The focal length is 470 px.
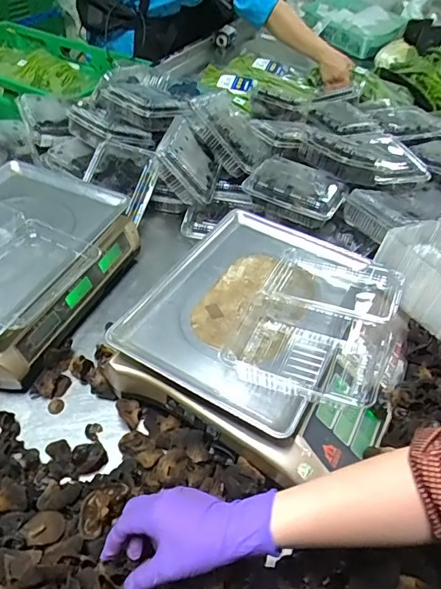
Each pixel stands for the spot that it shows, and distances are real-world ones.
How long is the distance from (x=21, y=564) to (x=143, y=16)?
146.8 centimetres

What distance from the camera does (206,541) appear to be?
0.40 meters

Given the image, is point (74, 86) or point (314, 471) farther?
point (74, 86)

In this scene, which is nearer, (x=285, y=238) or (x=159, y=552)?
(x=159, y=552)

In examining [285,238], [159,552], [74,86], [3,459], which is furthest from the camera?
[74,86]

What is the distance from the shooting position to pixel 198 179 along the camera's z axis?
33.52 inches

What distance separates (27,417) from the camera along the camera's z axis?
62.7 centimetres

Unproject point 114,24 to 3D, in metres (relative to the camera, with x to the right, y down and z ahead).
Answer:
(-0.327, -0.832, 1.457)

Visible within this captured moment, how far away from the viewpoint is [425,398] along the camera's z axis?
65.5 centimetres

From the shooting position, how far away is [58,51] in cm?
150.6

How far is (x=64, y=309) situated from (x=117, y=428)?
0.620 ft

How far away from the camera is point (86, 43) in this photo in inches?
57.71

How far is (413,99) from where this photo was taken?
123.8 centimetres

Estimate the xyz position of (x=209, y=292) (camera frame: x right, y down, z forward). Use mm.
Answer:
(-16, -2, 658)

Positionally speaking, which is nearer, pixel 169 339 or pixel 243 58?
pixel 169 339

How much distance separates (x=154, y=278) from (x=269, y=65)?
0.81 meters

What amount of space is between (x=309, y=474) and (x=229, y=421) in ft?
0.35

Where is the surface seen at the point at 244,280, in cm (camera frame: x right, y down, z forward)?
(3.4, -2.0, 67.9)

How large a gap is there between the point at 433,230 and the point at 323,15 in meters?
1.03

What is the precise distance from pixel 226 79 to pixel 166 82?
0.21 meters

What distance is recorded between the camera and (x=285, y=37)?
1.24m

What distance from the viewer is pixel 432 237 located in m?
0.80

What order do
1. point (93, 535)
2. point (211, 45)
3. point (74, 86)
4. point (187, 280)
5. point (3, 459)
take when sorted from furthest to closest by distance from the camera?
point (211, 45) > point (74, 86) > point (187, 280) > point (3, 459) > point (93, 535)
